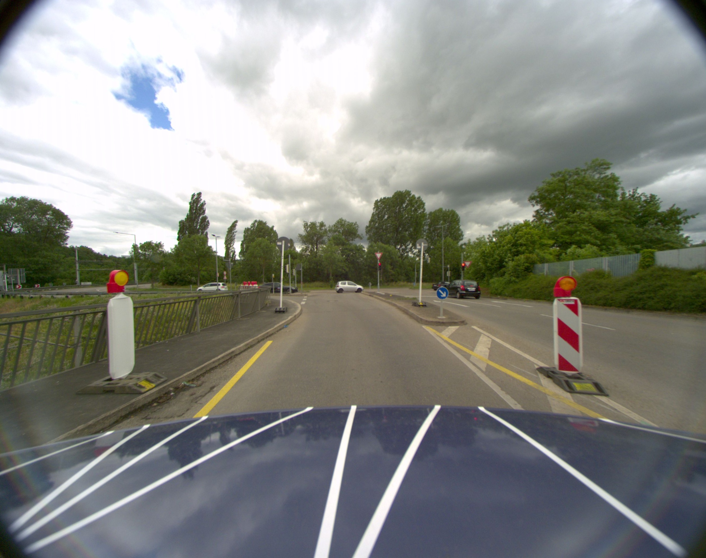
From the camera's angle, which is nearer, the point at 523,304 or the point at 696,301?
the point at 696,301

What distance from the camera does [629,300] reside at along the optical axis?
1060cm

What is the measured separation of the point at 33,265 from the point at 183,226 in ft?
125

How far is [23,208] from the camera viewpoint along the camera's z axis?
65.0 m

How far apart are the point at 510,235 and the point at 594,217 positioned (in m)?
7.89

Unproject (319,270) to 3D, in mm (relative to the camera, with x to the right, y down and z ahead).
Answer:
(-7865, -2455, 55664)

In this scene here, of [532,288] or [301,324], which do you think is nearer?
[301,324]

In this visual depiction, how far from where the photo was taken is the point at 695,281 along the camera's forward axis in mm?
9016

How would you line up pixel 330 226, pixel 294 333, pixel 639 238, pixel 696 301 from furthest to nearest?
pixel 330 226
pixel 639 238
pixel 696 301
pixel 294 333

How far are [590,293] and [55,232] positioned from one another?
115166 mm

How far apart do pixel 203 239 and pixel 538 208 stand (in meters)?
51.1

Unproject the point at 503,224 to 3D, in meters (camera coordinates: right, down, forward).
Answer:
(14.53, -5.52, 24.15)

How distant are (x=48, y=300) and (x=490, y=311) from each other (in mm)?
35741

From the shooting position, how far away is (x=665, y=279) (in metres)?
9.90

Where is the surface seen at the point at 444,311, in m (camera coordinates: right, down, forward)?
(3.26, 1.08, 9.02)

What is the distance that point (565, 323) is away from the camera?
25.3ft

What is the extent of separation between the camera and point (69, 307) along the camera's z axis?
21214 mm

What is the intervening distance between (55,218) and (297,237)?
71.7 meters

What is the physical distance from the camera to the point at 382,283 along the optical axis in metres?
51.9

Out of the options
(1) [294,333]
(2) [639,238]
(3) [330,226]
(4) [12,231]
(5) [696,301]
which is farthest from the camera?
(4) [12,231]

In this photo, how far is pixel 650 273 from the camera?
10.6 meters

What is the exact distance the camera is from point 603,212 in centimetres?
2187

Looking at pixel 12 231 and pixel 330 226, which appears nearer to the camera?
pixel 330 226
